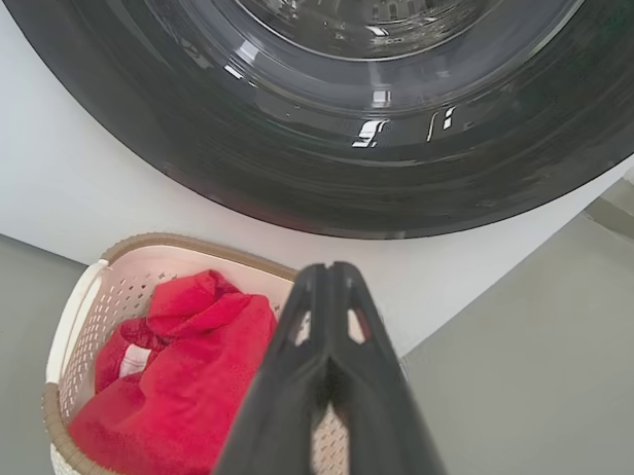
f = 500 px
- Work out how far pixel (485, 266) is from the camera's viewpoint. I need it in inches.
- Somewhere near 18.9 in.
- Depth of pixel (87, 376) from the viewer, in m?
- About 0.461 m from the camera.
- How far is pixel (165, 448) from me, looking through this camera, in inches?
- Approximately 15.4 in.
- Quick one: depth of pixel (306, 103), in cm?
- 42.1 cm.
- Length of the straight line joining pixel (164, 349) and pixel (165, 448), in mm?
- About 113 mm.
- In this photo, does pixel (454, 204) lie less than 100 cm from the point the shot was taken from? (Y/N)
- Y
